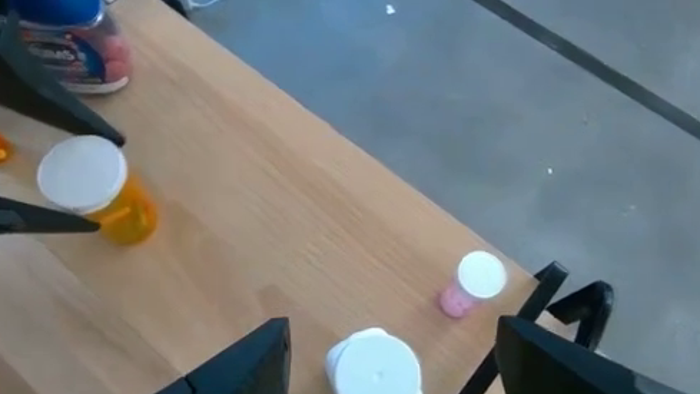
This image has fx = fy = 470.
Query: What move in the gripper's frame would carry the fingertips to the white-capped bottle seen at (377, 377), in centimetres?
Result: Move the gripper 0.2 centimetres to the left, 6.8 centimetres down and 7.9 centimetres forward.
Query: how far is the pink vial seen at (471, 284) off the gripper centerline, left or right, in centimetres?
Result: 5.0 centimetres to the right, approximately.
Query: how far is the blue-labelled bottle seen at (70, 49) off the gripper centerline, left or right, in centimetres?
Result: 19.9 centimetres to the left, approximately.
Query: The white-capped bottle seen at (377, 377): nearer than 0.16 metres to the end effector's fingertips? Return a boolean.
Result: True
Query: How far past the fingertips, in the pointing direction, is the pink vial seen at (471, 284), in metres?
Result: 0.130 metres along the approach axis.
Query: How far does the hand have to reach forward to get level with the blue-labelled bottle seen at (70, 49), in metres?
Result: About 0.233 metres.
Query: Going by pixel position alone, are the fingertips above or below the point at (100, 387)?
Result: The fingertips appear above the point at (100, 387) in the photo.
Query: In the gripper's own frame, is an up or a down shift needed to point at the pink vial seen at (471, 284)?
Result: In gripper coordinates, the vertical direction toward the pink vial seen at (471, 284) is down.
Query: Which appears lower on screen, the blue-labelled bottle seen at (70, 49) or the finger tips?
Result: The finger tips are lower in the picture.
